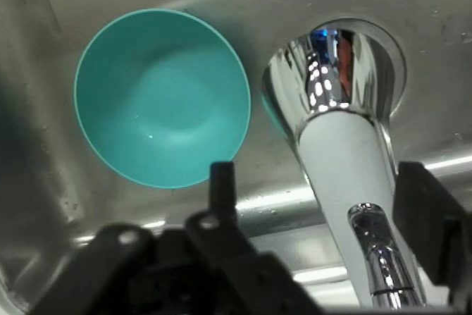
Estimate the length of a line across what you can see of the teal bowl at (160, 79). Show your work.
Actual size ≈ 17.0 cm
Edges: (162, 9), (162, 187)
Apparent size = 187 - 9 = 178 px
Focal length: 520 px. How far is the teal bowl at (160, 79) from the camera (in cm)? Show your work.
Distance = focal length × actual size / apparent size = 520 × 17.0 / 178 = 49.7 cm
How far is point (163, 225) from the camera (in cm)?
57.0
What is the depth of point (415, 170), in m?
0.155
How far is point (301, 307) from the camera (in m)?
0.088
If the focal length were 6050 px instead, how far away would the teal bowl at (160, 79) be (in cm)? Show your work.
Distance = focal length × actual size / apparent size = 6050 × 17.0 / 178 = 577.8 cm
